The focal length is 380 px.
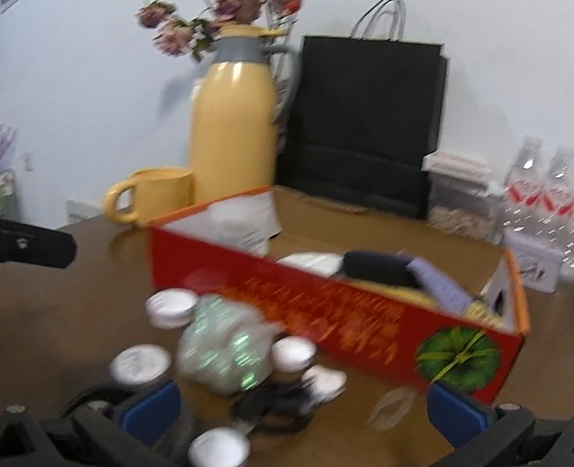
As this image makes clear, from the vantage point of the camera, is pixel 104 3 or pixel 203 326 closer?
pixel 203 326

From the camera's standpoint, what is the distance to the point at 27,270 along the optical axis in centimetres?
37.8

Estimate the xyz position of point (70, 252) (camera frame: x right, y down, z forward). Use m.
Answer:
(-0.116, 0.006, 0.180)

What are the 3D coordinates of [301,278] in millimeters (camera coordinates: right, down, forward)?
(11, 32, 270)

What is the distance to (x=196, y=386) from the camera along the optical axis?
9.38 inches

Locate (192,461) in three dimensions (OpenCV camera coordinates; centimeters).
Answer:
(-5.2, 11.9, 17.2)

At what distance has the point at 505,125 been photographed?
0.567m

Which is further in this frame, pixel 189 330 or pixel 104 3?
pixel 104 3

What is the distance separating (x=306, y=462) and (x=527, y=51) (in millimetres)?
692

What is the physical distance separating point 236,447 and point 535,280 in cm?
49.6

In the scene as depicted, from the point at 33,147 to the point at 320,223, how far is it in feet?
4.779

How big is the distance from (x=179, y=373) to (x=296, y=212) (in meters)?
0.309

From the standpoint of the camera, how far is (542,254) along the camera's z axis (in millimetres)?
463

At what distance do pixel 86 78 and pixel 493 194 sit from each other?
121.5 cm

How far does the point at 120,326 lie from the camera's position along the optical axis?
0.295m

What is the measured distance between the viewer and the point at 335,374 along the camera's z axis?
24.9 cm

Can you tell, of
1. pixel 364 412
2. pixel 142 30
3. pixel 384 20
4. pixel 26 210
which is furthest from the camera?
pixel 26 210

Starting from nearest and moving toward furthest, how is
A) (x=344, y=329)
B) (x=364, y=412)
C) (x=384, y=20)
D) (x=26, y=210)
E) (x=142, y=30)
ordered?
(x=364, y=412) → (x=344, y=329) → (x=384, y=20) → (x=142, y=30) → (x=26, y=210)

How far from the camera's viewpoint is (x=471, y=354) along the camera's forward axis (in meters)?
0.222

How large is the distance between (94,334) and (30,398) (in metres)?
0.087

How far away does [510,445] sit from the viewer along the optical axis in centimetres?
6.1

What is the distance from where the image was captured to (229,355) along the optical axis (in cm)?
21.6
